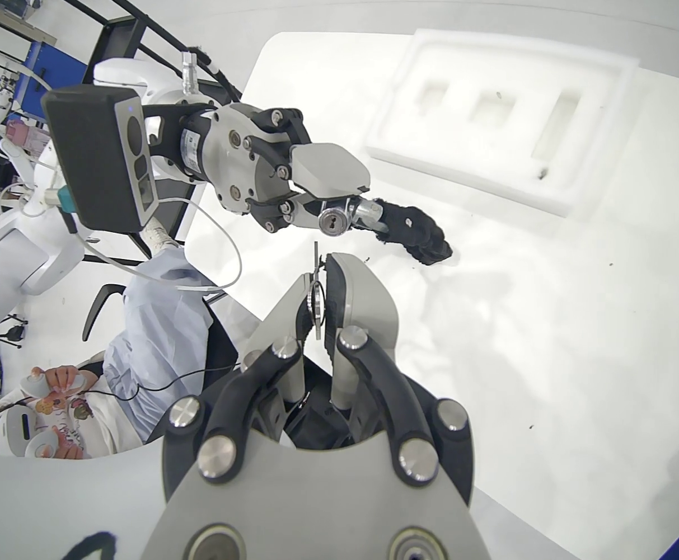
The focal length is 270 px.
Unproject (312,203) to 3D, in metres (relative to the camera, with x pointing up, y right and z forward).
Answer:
(0.054, -0.020, 0.188)

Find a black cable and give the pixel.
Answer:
[418,235]

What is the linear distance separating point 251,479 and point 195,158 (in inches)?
8.75

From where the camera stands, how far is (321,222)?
0.166 metres

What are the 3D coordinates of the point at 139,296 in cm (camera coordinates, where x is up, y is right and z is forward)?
(-4.1, -48.7, 61.9)

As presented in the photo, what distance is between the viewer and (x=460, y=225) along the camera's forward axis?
0.406 meters

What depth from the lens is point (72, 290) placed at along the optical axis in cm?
239.3

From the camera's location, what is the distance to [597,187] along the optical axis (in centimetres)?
33.5

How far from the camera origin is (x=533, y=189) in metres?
0.338

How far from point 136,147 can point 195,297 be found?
2.193 feet

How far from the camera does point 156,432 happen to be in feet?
2.101

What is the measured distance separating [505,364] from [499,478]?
0.516ft

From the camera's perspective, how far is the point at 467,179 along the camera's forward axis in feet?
1.267

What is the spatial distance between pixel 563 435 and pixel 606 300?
181 millimetres

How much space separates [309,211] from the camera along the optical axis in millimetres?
189

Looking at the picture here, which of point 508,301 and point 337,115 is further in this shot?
point 337,115

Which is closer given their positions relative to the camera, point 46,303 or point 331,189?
point 331,189

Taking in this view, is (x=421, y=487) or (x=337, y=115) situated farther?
(x=337, y=115)
